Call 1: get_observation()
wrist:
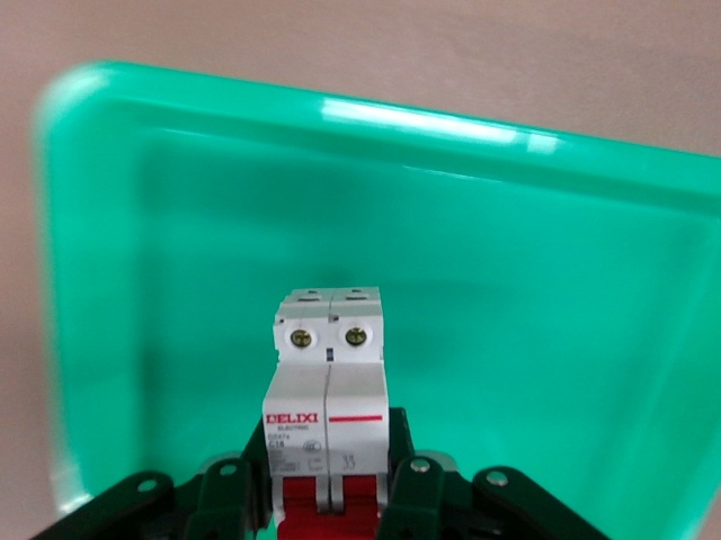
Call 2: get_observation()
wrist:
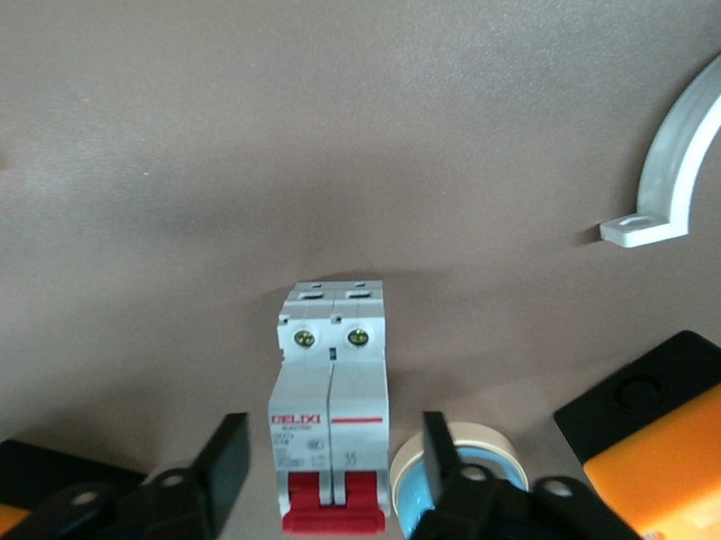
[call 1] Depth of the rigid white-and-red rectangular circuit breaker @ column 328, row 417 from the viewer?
128 mm.
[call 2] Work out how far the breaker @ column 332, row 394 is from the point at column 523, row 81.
127 mm.
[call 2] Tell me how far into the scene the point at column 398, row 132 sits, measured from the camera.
163 mm.
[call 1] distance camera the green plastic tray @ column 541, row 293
221 mm.
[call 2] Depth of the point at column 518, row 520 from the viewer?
101 mm.
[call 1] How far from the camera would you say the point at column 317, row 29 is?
188 mm.
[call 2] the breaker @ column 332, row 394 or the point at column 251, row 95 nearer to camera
The breaker @ column 332, row 394.
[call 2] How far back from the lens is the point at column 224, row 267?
182 mm.
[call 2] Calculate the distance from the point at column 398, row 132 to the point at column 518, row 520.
129 mm.
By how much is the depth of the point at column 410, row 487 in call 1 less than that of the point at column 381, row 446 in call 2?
26 mm.
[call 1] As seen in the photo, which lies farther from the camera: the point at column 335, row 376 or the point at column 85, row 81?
The point at column 85, row 81.
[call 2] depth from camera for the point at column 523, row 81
156 mm.
